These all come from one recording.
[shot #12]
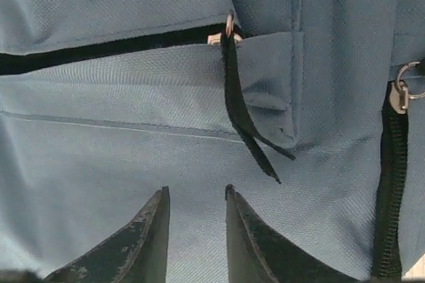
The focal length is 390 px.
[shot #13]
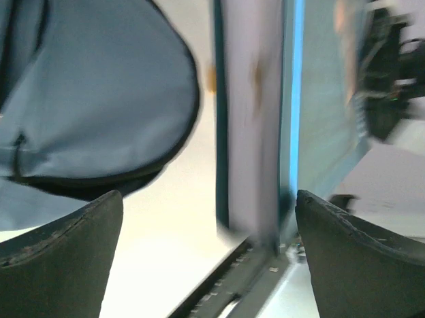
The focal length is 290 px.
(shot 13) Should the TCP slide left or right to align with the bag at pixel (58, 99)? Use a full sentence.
To grasp the bag at pixel (58, 99), the jaws have to slide left.
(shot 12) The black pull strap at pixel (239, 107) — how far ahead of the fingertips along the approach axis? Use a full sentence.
The black pull strap at pixel (239, 107) lies ahead of the gripper tips, along the gripper axis, by 1.6 centimeters.
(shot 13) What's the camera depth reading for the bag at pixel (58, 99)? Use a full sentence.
The bag at pixel (58, 99) lies at roughly 32.1 centimeters from the camera.
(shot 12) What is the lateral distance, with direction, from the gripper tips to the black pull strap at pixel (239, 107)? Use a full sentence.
The horizontal offset in the image from the tool tip to the black pull strap at pixel (239, 107) is 1.5 centimeters to the right.
